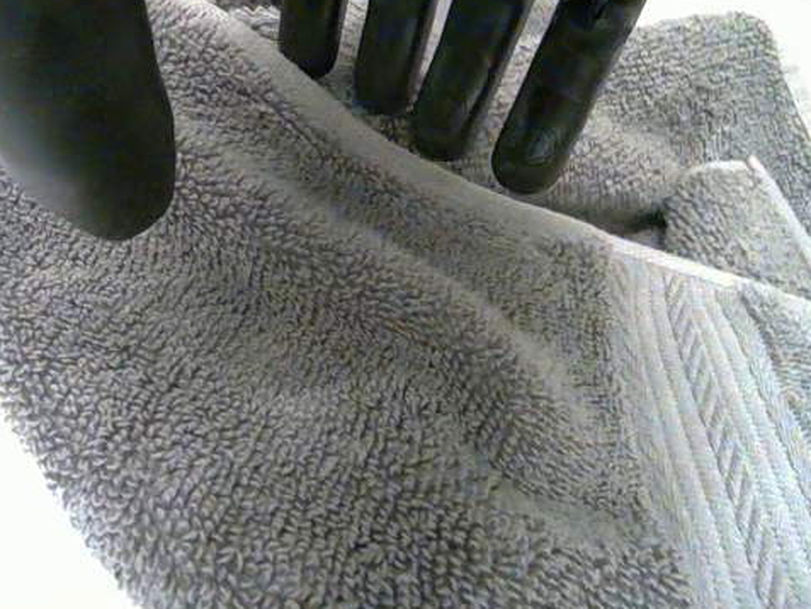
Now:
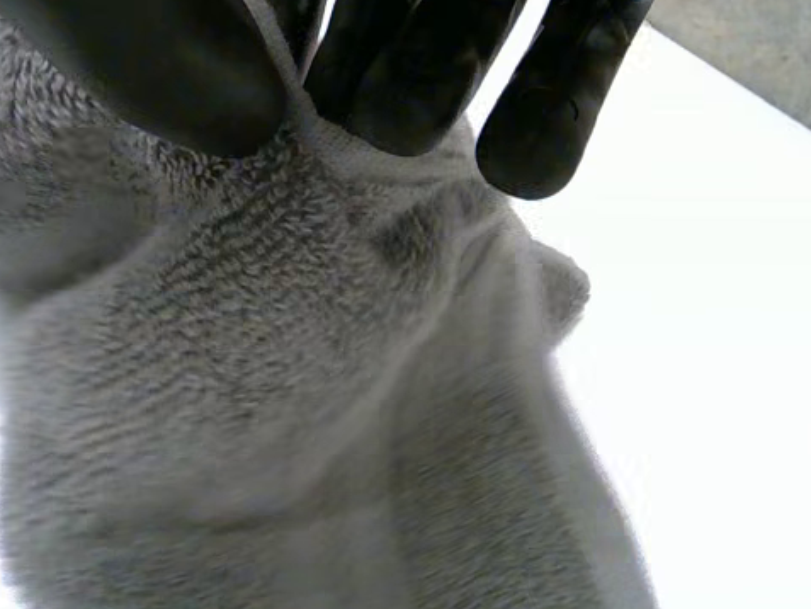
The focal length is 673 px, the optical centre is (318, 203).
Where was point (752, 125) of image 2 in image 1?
out of view
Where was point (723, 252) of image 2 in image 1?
out of view
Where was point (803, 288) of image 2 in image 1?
out of view
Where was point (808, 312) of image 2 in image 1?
out of view
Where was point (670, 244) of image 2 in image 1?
out of view
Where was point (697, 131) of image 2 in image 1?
out of view
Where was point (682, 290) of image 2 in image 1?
out of view
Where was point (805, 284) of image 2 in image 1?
out of view
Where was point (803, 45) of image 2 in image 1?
out of view
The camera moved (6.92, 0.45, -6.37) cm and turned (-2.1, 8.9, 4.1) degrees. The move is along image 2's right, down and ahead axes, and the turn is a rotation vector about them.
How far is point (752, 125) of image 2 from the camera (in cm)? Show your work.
Same point in image 1: out of view, so can't triangulate
Estimated depth ≈ 56.0 cm
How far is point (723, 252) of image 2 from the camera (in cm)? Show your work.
Same point in image 1: out of view, so can't triangulate
Estimated depth ≈ 40.2 cm
